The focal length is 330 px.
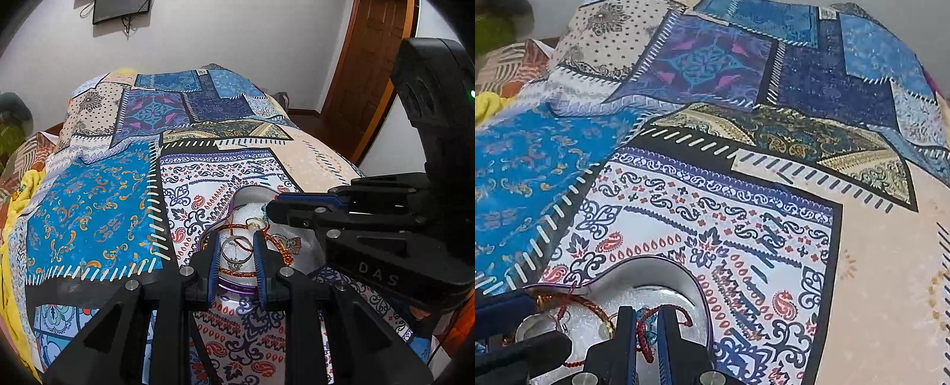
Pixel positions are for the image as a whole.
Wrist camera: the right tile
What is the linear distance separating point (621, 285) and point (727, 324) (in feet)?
0.20

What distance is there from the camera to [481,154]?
0.818ft

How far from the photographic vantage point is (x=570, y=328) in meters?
0.13

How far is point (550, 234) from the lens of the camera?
0.620 feet

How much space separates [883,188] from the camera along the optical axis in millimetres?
247

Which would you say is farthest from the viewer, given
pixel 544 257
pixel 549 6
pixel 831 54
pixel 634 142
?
pixel 549 6

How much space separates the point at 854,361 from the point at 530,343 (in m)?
0.16

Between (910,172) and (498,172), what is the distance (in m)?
0.37

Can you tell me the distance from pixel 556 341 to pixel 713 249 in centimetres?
11.1

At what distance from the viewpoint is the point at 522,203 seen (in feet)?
0.74

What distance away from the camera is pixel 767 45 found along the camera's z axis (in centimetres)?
53.8

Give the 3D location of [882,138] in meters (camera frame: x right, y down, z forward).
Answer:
(0.207, -0.070, 0.352)

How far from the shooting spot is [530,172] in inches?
9.78

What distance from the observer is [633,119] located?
0.31 meters

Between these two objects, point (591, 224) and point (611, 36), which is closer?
point (591, 224)

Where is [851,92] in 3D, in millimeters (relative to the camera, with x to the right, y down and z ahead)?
(233, -168, 485)

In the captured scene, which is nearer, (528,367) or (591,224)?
(528,367)
